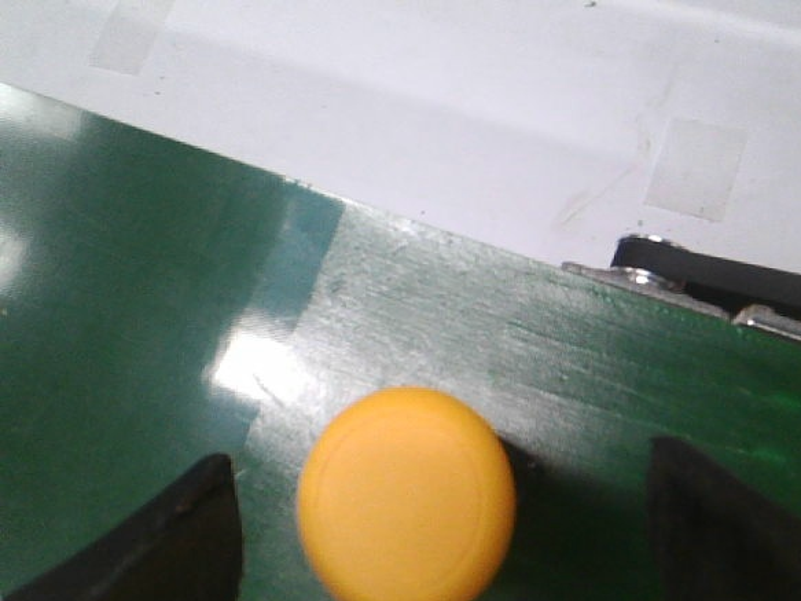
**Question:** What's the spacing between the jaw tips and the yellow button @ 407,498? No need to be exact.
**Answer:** 0.01 m

